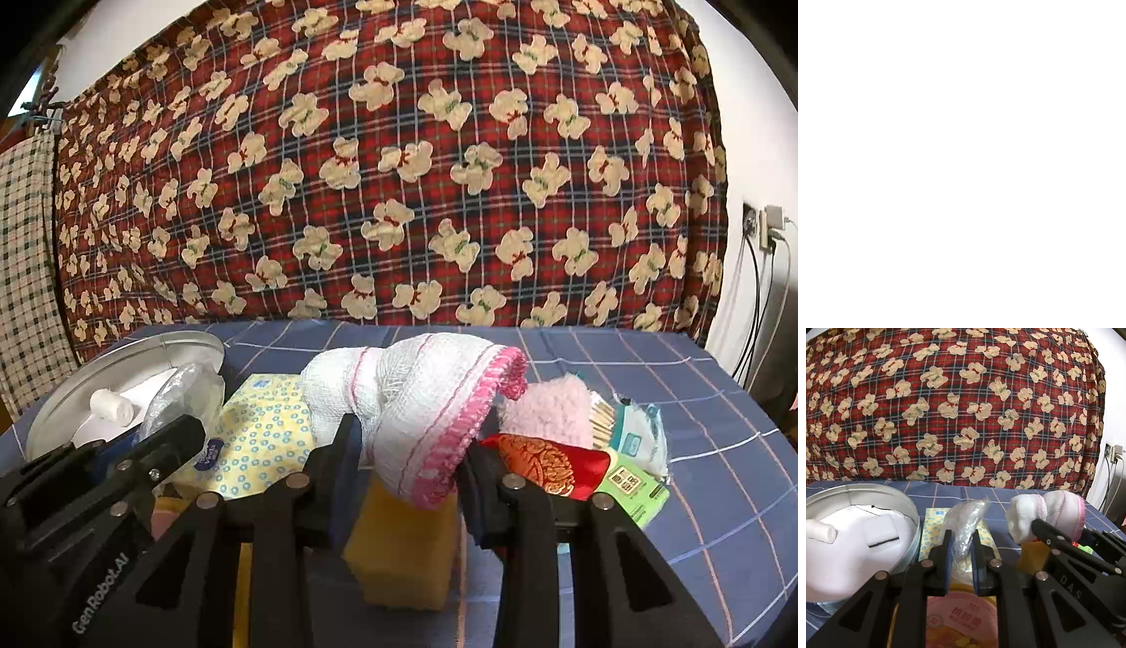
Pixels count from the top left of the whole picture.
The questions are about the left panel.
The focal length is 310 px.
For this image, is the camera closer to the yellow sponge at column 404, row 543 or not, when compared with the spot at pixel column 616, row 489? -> Yep.
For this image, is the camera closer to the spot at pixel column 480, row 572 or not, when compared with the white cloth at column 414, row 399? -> Nope.
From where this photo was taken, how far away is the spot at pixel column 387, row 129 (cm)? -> That's 33 centimetres.
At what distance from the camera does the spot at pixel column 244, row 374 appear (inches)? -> 13 inches, roughly.
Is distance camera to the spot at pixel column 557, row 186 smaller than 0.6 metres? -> Yep.
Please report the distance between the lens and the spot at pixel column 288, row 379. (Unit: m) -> Somewhere near 0.23 metres.
